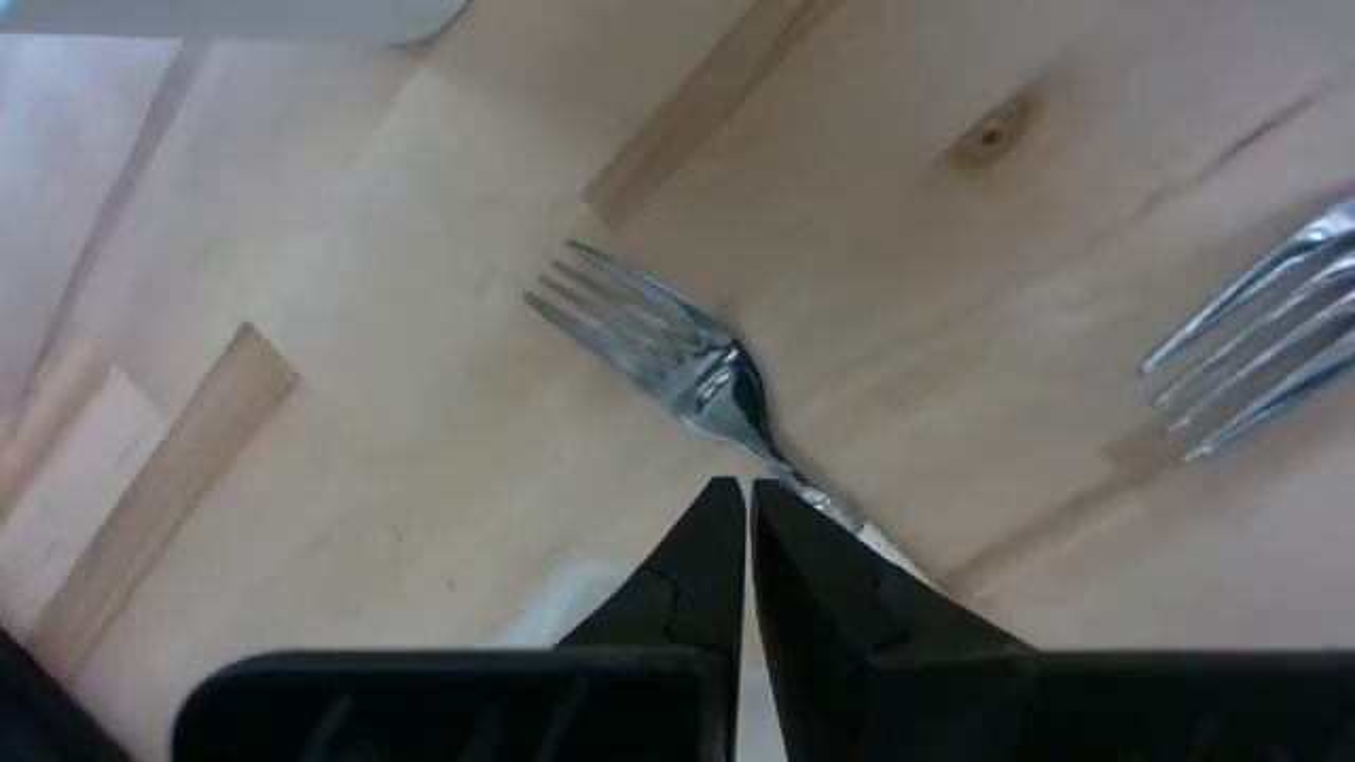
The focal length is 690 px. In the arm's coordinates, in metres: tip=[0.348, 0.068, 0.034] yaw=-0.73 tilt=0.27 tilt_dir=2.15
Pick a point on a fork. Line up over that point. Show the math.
Fork: pixel (1315, 250)
Going straight down, the gripper lands at: (782, 421)
Error right in the image ≈ 0.088 m
Error up in the image ≈ 0.038 m
Image right, in the arm's axes = (cos(yaw), sin(yaw)) = (cos(-0.73), sin(-0.73)) = (0.745, -0.667)
Image up, in the arm's axes = (-sin(yaw), cos(yaw)) = (0.667, 0.745)
Move = error right × image right + error up × image up = 0.088 × (0.745, -0.667) + 0.038 × (0.667, 0.745) = (0.091, -0.030) m
Goal = tip + move = (0.348, 0.068) + (0.091, -0.030) = (0.439, 0.038) m
Distance to move = √(0.091² + (-0.030)²) = 0.096 m
Lined up already (within 0.02 m)? 0.096 ≥ 0.02, so no
